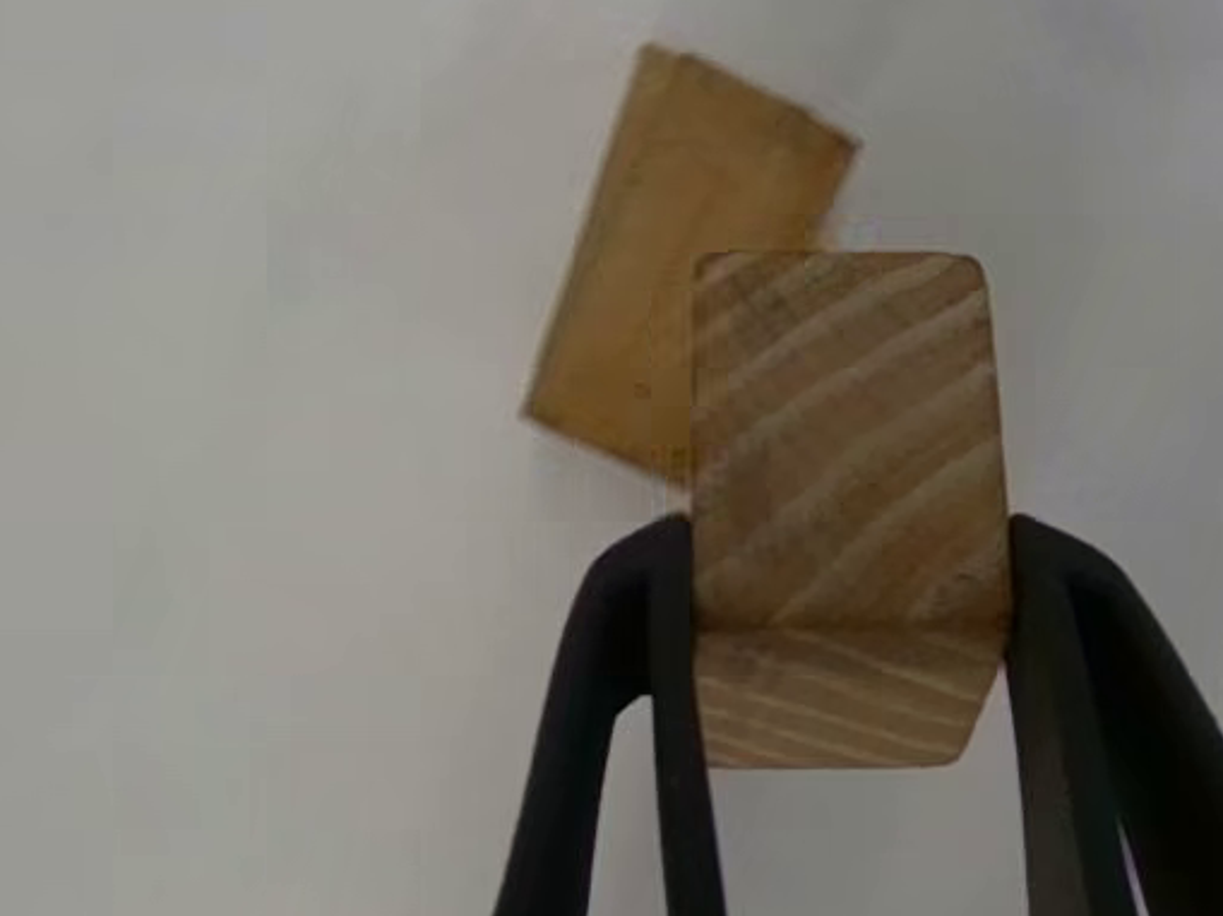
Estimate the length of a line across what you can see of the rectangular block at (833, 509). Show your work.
True size ≈ 2.5 cm
Opposite edges: (688, 513), (1007, 506)
Apparent size = √((1007 − 688)² + (513 − 506)²) = 319 px
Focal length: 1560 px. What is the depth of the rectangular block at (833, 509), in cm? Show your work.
Distance = focal length × true size ÷ apparent size = 1560 × 2.5 ÷ 319 = 12.2 cm
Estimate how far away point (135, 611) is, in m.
0.288
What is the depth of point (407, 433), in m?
0.281
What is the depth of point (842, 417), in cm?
12.4
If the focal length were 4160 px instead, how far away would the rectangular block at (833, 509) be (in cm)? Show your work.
Distance = focal length × true size ÷ apparent size = 4160 × 2.5 ÷ 319 = 32.6 cm
